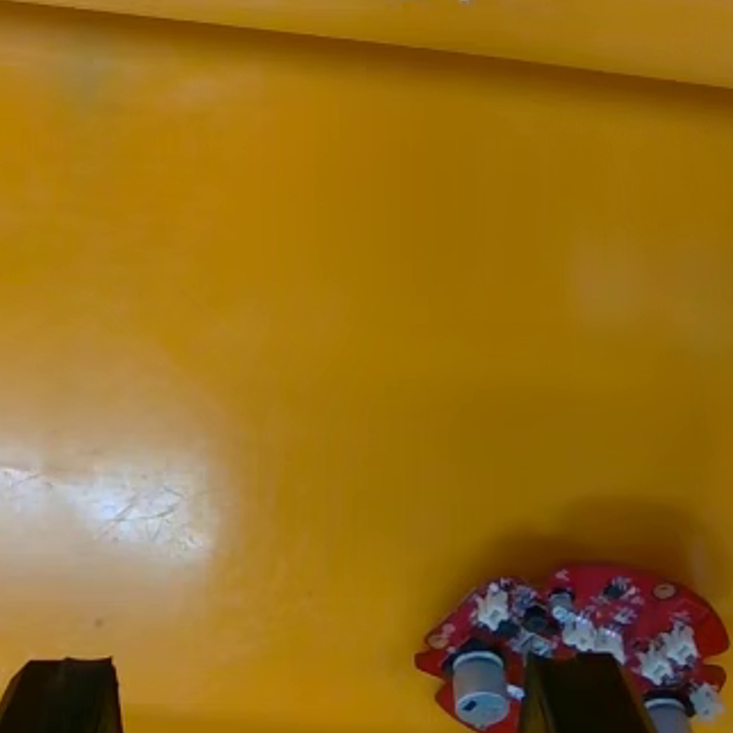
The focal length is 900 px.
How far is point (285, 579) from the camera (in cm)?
27.4
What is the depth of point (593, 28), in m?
0.153
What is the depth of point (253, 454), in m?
0.258
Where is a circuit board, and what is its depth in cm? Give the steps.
Position in the image: (577, 627)
Edges: (429, 635), (724, 679)
Size in the image = √((724 − 429)² + (679 − 635)²) = 298 px
Physical size ≈ 9.4 cm
Distance = focal length × physical size ÷ size in the image = 900 × 9.4 ÷ 298 = 28.4 cm
